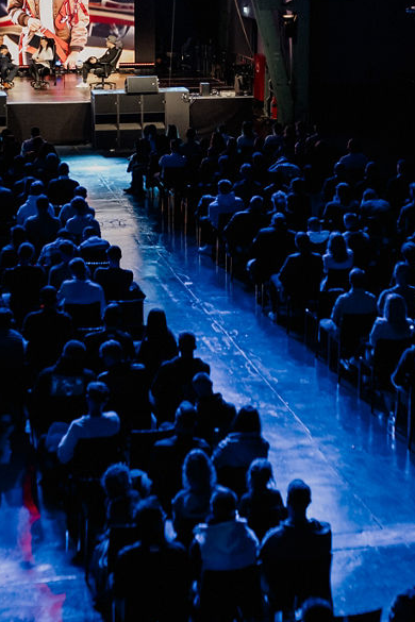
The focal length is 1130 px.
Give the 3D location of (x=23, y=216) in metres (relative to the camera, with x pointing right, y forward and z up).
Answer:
(-2.08, 12.76, 1.07)

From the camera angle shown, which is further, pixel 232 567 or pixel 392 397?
pixel 392 397

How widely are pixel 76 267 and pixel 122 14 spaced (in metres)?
17.8

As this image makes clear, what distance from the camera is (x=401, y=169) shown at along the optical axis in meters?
14.4

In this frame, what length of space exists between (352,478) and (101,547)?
103 inches

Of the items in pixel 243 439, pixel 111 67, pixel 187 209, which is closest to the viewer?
pixel 243 439

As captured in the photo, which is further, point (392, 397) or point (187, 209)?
point (187, 209)

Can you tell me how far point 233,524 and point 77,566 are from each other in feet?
5.83

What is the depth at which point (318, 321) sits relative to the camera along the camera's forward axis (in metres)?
11.2

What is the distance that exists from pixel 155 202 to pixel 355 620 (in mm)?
12790

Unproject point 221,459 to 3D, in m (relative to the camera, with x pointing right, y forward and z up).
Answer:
(0.09, 7.29, -0.93)

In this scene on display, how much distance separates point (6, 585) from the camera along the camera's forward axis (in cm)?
719

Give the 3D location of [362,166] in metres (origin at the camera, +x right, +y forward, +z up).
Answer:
(2.18, 15.72, 2.03)

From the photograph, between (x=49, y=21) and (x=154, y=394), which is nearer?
(x=154, y=394)

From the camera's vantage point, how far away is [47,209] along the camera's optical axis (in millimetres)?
12511

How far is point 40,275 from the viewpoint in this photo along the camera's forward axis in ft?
34.5

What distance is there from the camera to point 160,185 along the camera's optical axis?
1649 cm

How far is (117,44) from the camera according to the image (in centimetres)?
2690

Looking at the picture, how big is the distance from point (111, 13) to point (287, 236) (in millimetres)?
16162

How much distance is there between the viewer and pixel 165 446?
7.25 metres

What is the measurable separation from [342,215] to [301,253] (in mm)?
2150

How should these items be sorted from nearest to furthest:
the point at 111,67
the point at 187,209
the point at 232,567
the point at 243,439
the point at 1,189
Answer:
the point at 232,567
the point at 243,439
the point at 1,189
the point at 187,209
the point at 111,67

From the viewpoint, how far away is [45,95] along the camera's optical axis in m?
23.0
